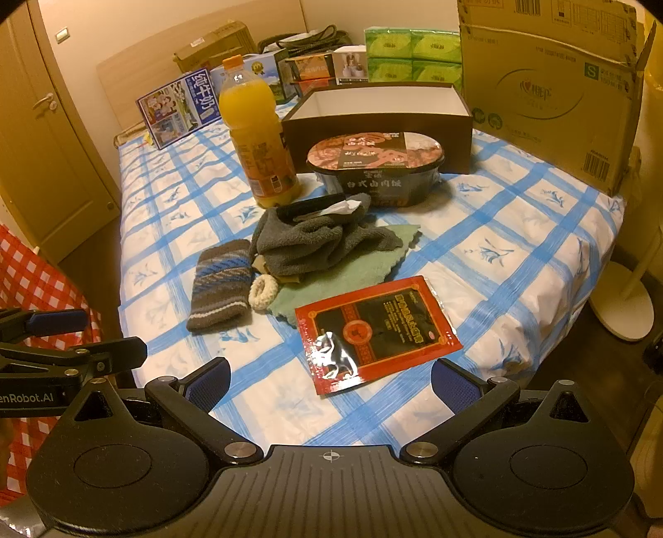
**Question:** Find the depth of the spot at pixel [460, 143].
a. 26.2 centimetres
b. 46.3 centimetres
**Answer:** b

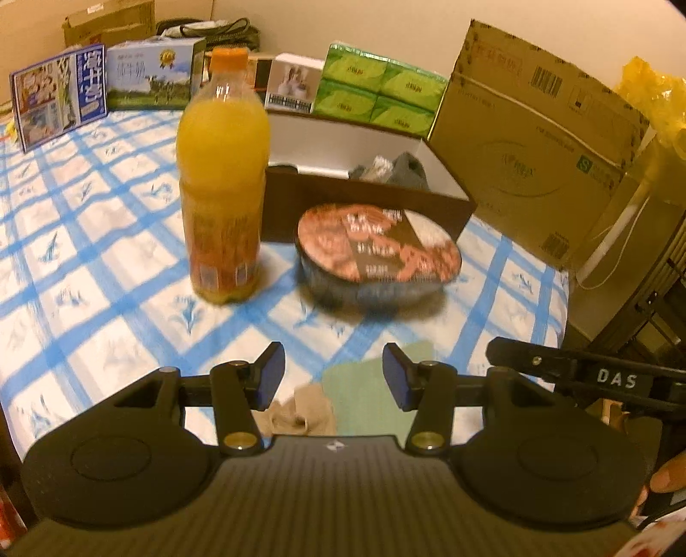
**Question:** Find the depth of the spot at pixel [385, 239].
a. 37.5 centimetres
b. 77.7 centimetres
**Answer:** a

